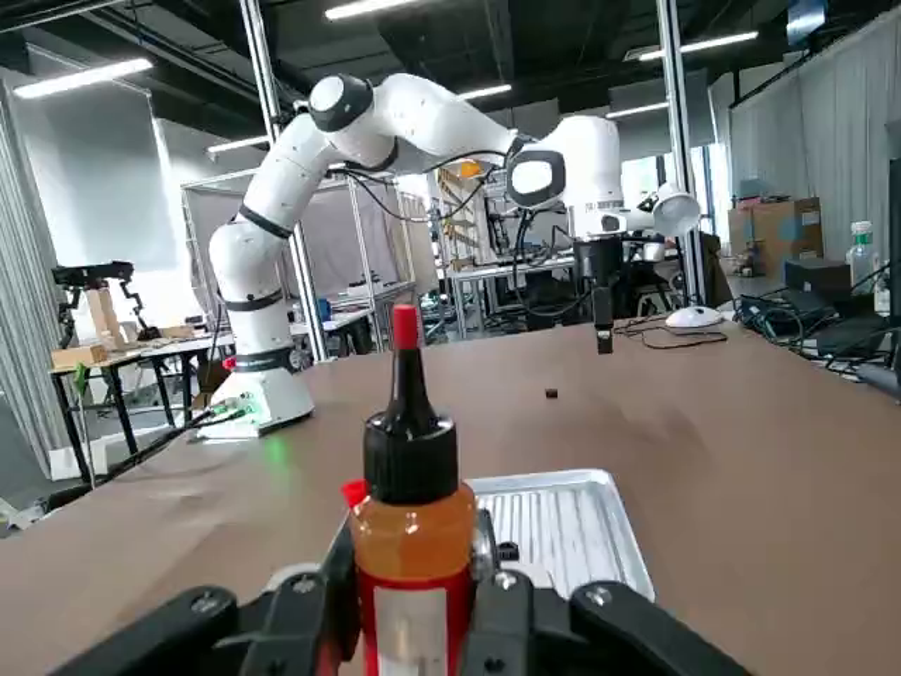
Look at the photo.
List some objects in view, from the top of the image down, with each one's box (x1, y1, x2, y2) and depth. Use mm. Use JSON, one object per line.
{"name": "clear plastic bottle", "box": [846, 221, 880, 294], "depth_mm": 1341}
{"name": "black box", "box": [784, 258, 850, 303], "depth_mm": 1231}
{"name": "cardboard box", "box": [51, 344, 108, 369], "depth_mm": 2895}
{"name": "silver metal tray", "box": [467, 469, 655, 600], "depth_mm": 537}

